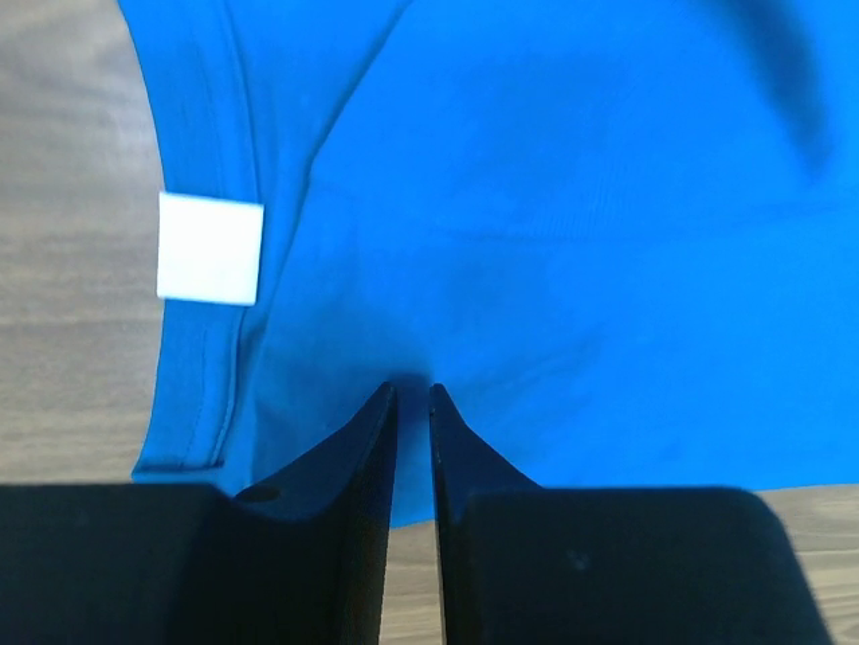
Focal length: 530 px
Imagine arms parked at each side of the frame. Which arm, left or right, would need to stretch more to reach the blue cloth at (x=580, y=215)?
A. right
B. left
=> B. left
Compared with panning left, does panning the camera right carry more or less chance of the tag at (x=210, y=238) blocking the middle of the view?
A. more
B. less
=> B. less
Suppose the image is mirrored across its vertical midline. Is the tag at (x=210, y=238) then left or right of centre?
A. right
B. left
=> A. right
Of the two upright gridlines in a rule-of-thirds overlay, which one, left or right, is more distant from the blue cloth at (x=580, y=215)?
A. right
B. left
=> B. left
